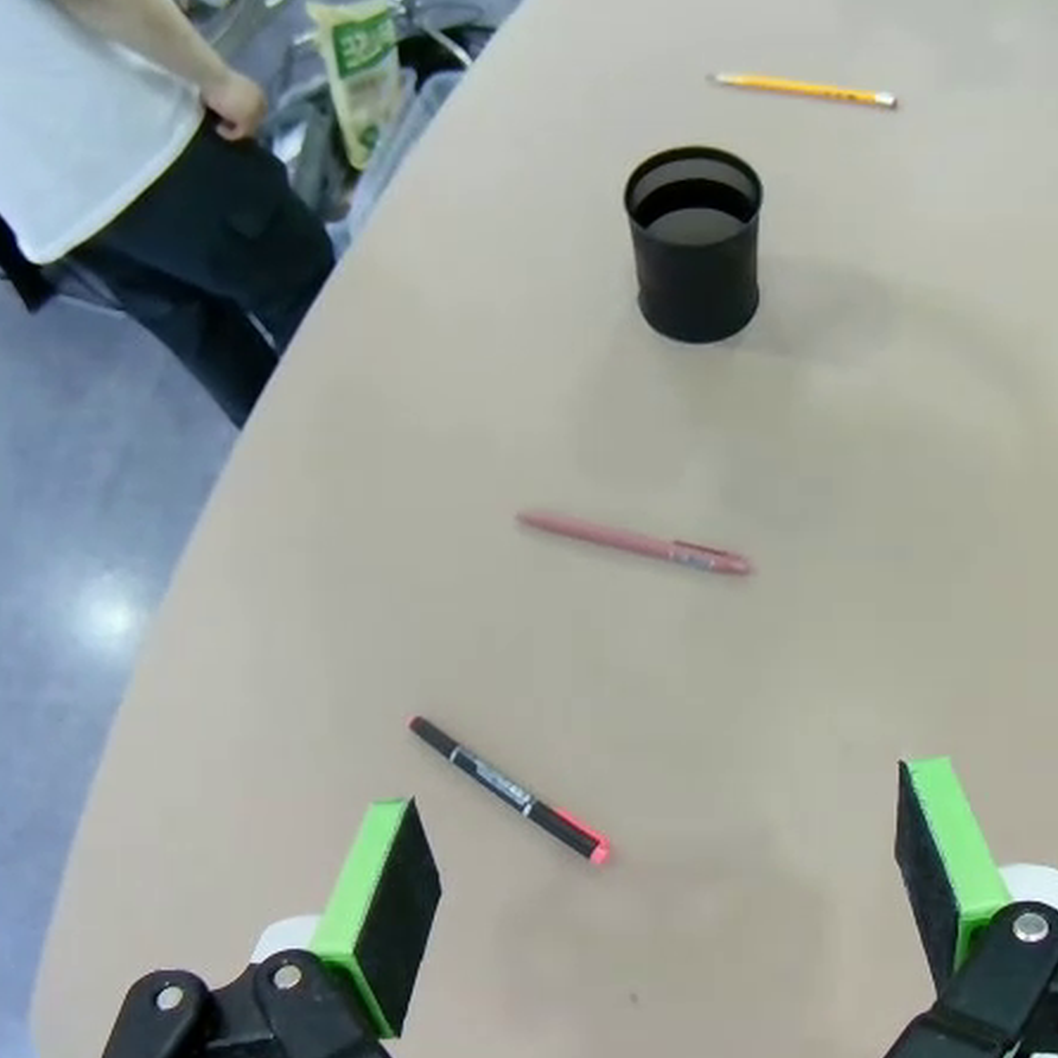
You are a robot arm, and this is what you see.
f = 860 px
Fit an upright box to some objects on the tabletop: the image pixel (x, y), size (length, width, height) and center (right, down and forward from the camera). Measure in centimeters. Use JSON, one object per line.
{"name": "black cup", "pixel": [693, 212], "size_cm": [8.9, 8.1, 9.6], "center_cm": [10.1, -17.8, 52.1]}

